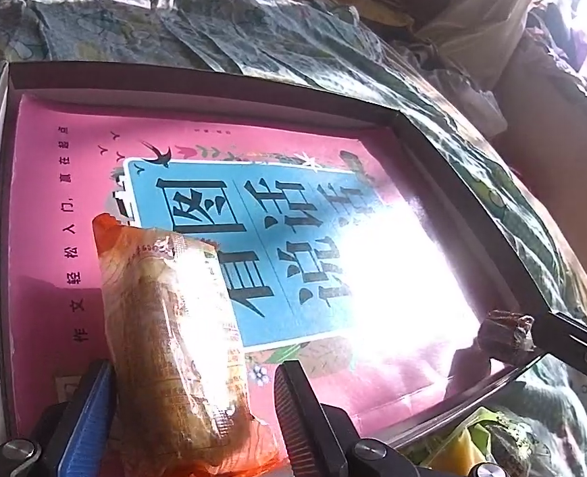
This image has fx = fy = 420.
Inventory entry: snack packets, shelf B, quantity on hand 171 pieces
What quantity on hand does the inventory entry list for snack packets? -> The entry lists 171 pieces.
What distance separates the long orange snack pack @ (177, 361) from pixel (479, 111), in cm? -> 146.9 cm.
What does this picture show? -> It shows a gripper's view of a wrapped packet resting on a pink printed cover inside a dark-rimmed tray.
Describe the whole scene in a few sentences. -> A shallow dark-edged tray or box holds a pink book-like cover with large Chinese characters, and a shiny wrapped packet lies on top of it between dark gripper fingers. Bright light glares off the right side of the cover, and a small wrapped item sits near the tray's right edge. Crinkled, patterned green and white material surrounds the tray.
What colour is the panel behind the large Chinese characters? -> The panel is light blue.
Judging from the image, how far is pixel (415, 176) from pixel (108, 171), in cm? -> 23.4 cm.
